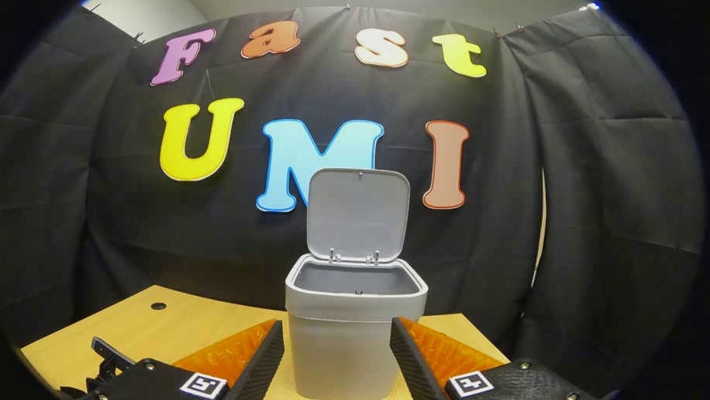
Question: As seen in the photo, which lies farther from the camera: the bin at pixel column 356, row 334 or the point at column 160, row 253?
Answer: the point at column 160, row 253

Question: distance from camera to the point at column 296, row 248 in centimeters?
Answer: 66 centimetres

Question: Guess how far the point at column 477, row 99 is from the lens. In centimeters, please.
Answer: 70 centimetres

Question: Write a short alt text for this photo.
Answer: An open grey bin stands on a wooden table in front of a black curtain with colorful letters reading "Fast UMI".

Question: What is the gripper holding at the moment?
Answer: Nothing

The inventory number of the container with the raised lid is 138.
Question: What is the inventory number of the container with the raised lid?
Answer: 138

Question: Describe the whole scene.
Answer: A wide-angle view shows a light grey bin with its lid raised, standing on a light wooden table between two open gripper fingers with orange parts. Behind it hangs a black curtain with large colorful letters spelling "Fast UMI". Square black-and-white markers are visible on the gripper near the bottom of the view.

